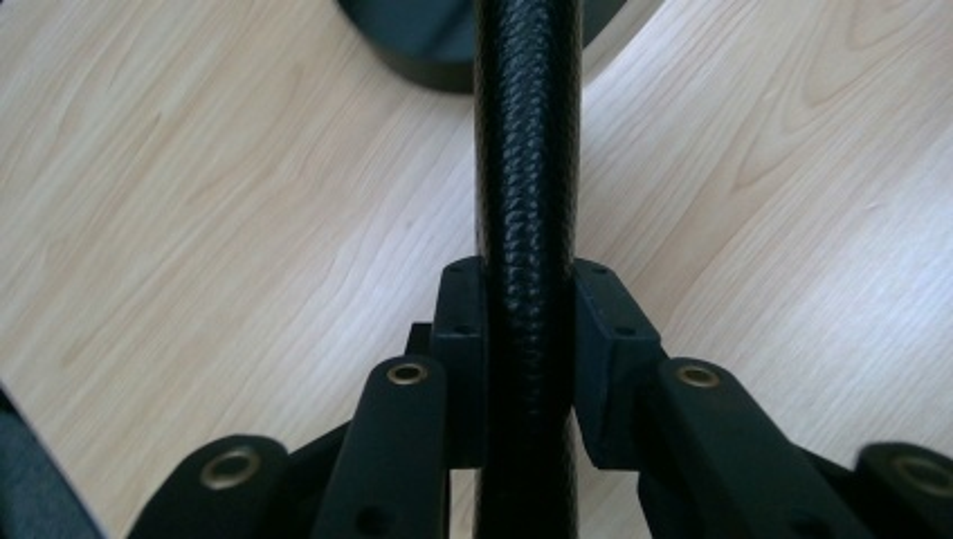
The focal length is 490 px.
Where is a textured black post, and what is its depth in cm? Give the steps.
Location: (527, 28)
Endpoints: (484, 268), (571, 270)
Apparent span = √((571 - 484)² + (270 - 268)²) = 87 px
Real span ≈ 1.7 cm
Depth = focal length × real span / apparent span = 490 × 1.7 / 87 = 9.6 cm
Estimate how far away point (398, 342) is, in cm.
23.0
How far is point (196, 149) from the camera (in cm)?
27.7
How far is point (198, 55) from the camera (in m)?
0.289
